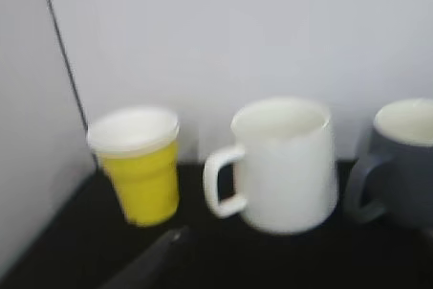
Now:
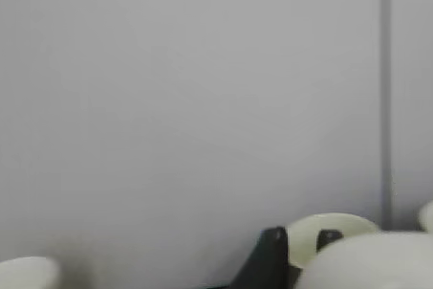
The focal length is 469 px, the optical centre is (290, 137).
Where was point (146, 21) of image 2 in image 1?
out of view
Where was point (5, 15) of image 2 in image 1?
out of view
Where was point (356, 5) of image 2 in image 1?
out of view
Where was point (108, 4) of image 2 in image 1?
out of view
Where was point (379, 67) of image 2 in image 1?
out of view
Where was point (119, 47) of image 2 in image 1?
out of view
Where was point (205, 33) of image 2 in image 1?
out of view
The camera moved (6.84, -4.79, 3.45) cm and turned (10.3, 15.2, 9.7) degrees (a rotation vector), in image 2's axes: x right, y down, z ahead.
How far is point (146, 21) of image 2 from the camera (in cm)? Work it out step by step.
Match in image 1: out of view, so can't triangulate
Depth: about 45.4 cm
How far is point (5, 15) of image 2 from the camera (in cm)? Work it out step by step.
Match in image 1: out of view, so can't triangulate
Depth: about 44.0 cm
